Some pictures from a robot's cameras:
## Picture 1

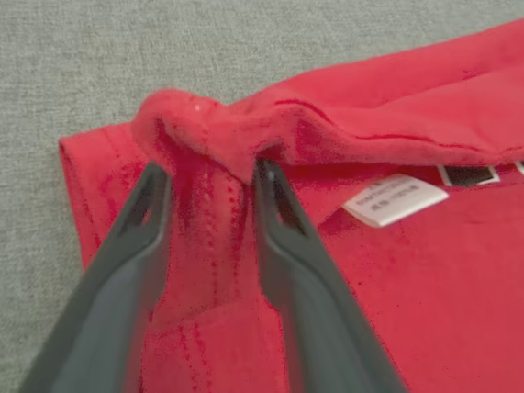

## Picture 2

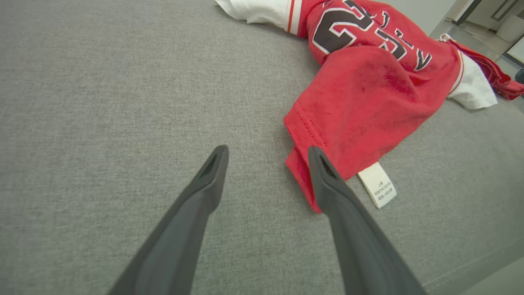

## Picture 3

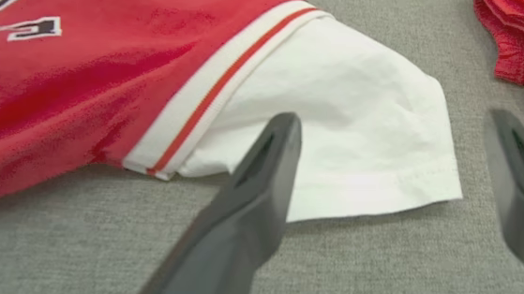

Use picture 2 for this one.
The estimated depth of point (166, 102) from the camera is sixteen centimetres.
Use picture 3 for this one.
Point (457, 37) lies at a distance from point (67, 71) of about twenty-one centimetres.
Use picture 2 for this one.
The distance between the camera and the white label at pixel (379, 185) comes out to sixteen centimetres.
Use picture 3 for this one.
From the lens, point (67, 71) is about nineteen centimetres away.
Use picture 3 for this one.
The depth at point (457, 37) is twenty-seven centimetres.
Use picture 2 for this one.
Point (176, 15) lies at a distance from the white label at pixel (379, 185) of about twenty-nine centimetres.
